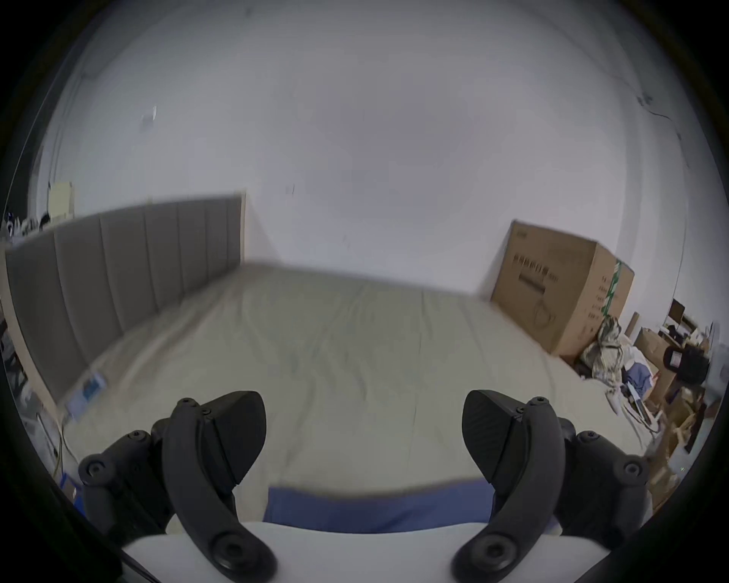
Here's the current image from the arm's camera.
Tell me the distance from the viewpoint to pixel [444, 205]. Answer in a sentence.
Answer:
It's roughly 1.01 m from the lens.
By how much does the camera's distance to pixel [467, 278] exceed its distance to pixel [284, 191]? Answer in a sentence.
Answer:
The gap is 0.18 m.
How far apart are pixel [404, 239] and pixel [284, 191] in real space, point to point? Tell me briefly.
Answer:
Estimated: 0.68 m.
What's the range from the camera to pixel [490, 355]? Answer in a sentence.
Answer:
The depth is 0.61 m.
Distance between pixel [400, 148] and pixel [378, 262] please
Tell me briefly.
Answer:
Estimated: 0.61 m.
